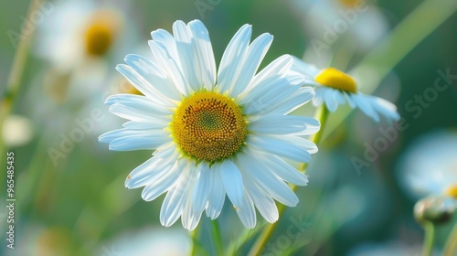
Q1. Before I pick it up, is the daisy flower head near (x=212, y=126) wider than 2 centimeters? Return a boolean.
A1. True

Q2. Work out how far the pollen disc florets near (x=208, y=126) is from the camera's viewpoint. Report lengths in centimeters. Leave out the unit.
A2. 20.9

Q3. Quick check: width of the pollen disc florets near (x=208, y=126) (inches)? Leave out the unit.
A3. 0.6

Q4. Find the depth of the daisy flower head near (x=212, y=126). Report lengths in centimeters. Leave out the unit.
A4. 21.0

